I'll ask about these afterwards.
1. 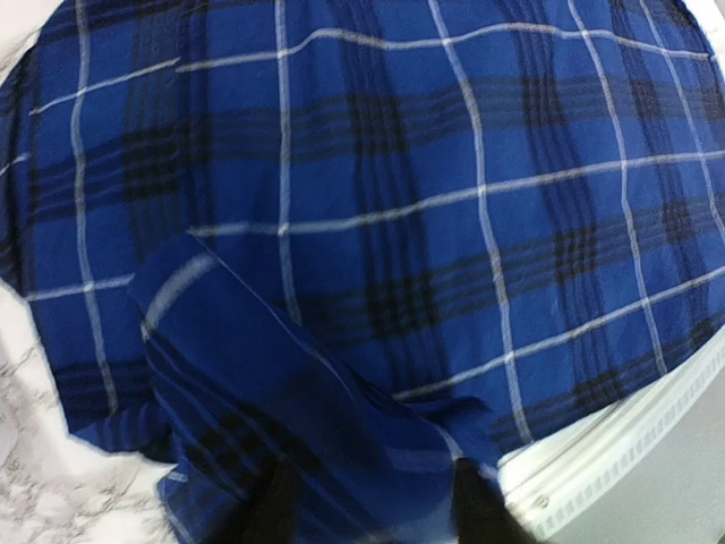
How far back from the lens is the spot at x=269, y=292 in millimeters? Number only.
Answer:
200
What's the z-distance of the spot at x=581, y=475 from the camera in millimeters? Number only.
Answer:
255
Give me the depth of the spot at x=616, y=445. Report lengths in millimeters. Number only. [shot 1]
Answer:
260
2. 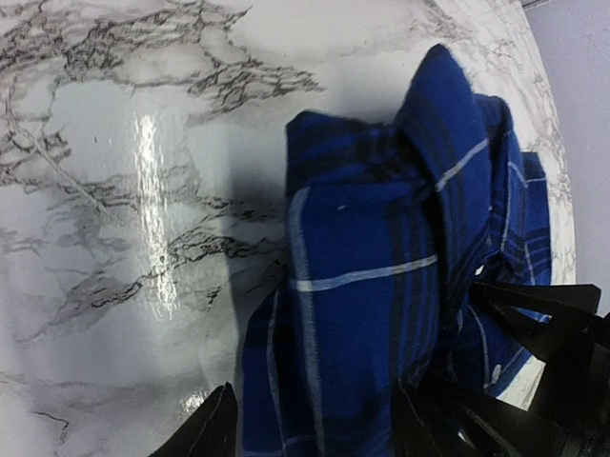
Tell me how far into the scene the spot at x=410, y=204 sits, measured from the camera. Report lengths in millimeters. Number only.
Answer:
106
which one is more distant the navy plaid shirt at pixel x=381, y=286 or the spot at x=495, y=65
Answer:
spot at x=495, y=65
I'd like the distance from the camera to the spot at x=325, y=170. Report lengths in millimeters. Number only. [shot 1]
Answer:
196
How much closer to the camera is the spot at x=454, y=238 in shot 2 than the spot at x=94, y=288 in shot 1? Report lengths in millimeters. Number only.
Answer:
64
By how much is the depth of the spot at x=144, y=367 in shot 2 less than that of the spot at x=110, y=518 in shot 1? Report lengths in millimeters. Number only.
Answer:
91
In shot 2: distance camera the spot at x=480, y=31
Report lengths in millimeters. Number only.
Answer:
278
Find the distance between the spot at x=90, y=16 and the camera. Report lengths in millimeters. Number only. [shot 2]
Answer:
92
